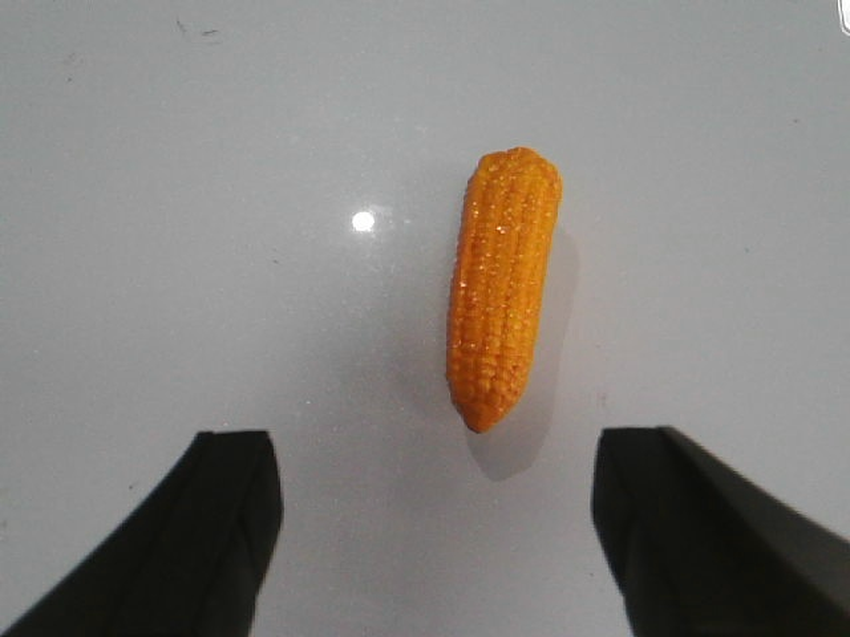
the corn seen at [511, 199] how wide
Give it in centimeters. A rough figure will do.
Around 4 centimeters.
